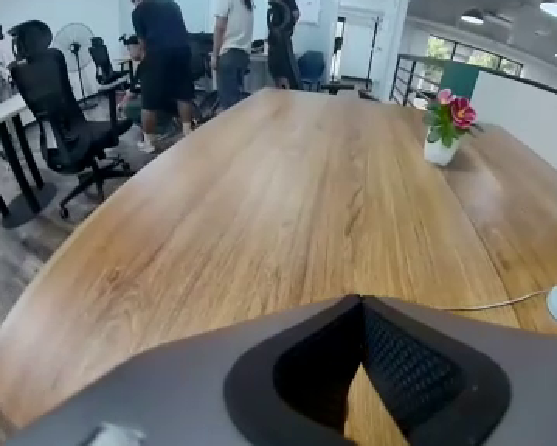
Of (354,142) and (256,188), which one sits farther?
(354,142)

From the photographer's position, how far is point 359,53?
4.333 m

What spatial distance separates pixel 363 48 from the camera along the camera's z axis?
4209mm

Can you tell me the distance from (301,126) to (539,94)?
2.718 ft

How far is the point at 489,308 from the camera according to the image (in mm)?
173

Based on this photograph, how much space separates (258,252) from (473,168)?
468 millimetres

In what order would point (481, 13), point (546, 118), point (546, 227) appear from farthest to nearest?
1. point (481, 13)
2. point (546, 118)
3. point (546, 227)

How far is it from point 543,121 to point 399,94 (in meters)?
3.247

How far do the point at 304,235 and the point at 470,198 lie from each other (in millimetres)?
291

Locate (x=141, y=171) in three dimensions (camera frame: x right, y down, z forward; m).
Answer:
(-0.234, -0.078, 0.394)

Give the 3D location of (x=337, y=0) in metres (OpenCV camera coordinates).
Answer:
(0.611, -3.211, 2.449)

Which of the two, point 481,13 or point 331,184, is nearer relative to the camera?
point 331,184

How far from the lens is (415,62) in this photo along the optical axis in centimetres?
215.9

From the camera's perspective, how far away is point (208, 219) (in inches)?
11.95

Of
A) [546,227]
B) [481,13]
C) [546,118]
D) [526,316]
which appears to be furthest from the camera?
[481,13]

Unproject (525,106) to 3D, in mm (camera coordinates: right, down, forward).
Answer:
(858, -405, 460)

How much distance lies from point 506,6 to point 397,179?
628.0 cm

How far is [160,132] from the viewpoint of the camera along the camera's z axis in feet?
7.553

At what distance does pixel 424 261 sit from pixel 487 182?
29.1 cm

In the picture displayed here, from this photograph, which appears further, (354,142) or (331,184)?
(354,142)

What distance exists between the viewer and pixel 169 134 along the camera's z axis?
92.38 inches

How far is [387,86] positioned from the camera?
3.170 metres

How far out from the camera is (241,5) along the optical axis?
4.611 feet
